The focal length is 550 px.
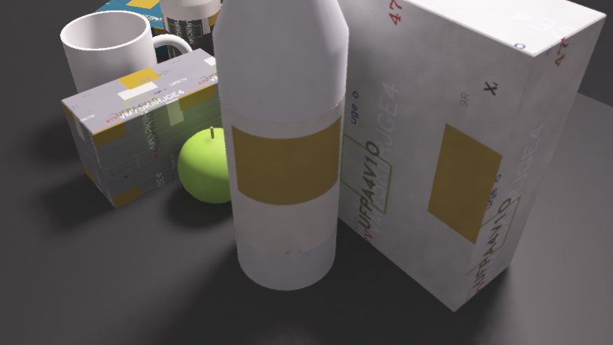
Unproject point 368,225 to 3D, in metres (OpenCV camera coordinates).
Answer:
(0.048, 0.041, 0.424)

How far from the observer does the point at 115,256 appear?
0.42 metres

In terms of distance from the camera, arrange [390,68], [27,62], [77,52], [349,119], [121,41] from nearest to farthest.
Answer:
[390,68] → [349,119] → [77,52] → [121,41] → [27,62]

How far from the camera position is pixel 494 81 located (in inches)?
10.85

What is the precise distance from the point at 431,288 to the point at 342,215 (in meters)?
0.09

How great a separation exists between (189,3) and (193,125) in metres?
0.14

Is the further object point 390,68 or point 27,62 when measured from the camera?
point 27,62

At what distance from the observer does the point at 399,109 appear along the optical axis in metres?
0.34

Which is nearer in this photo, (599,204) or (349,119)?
(349,119)

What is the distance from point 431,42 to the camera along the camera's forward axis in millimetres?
297

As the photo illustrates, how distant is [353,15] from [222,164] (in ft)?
0.53

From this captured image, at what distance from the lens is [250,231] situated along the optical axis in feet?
1.21

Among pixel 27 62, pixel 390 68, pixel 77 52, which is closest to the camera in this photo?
pixel 390 68

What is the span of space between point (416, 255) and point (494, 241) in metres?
0.06

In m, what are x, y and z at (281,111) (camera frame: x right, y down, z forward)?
(-0.013, -0.033, 0.295)

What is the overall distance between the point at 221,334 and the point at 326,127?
0.16 meters

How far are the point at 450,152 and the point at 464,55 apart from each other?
61 millimetres

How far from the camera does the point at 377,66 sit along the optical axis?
33.9cm

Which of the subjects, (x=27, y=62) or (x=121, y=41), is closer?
(x=121, y=41)

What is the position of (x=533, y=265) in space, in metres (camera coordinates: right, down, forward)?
(0.173, 0.071, 0.418)

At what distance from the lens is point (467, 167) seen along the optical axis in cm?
31.6

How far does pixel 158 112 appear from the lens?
43.9 centimetres

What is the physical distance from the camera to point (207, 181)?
1.408 ft
